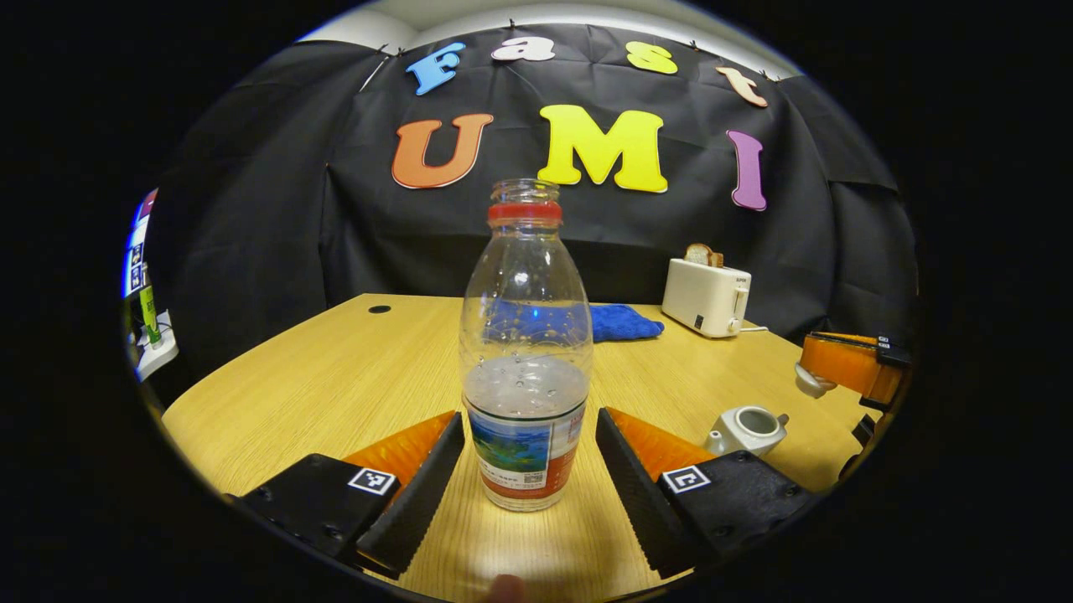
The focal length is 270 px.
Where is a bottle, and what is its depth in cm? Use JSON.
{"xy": [526, 319], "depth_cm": 9.5}
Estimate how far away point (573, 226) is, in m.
0.58
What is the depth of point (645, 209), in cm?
57.9
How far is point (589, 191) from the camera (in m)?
0.56
